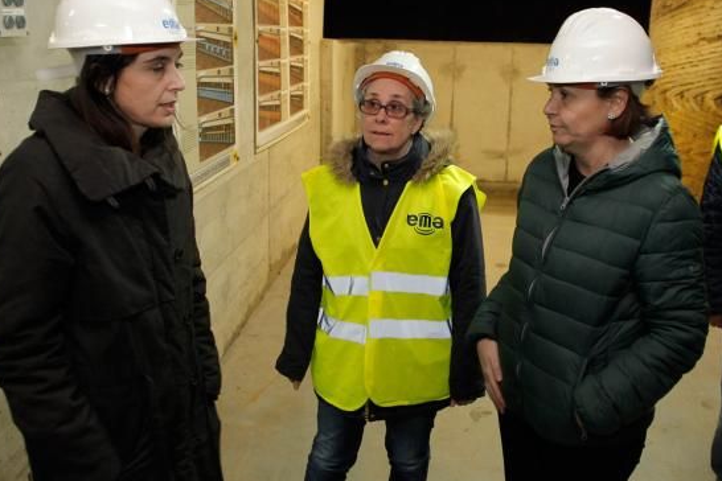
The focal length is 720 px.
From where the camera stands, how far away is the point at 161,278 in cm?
140

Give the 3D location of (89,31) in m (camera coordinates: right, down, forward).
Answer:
(-0.51, -0.40, 1.39)

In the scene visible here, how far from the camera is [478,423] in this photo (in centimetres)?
327

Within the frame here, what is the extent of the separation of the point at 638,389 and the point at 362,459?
1.73m

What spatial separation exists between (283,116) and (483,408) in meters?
2.41

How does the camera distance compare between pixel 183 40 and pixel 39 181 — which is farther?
pixel 183 40

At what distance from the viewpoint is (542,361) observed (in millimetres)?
1575

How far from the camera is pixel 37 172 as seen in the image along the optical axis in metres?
1.23

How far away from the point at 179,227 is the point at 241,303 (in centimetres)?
268

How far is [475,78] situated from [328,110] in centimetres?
191

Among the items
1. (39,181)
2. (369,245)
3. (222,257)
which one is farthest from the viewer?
(222,257)

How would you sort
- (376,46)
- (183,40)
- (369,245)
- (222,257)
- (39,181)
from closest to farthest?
(39,181) → (183,40) → (369,245) → (222,257) → (376,46)

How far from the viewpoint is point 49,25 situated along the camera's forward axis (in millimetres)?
1995

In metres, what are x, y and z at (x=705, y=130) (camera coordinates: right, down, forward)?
(2.70, -0.86, 5.45)

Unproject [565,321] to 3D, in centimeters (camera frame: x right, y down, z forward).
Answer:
(44, 17, 154)

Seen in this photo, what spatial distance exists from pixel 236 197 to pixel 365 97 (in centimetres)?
205

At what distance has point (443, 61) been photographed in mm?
7806

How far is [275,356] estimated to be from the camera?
12.8 ft

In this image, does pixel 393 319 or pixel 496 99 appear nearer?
pixel 393 319

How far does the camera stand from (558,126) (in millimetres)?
1563

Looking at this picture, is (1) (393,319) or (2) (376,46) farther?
(2) (376,46)

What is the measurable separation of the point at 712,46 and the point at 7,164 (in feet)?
17.6

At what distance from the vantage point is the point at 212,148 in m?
3.30
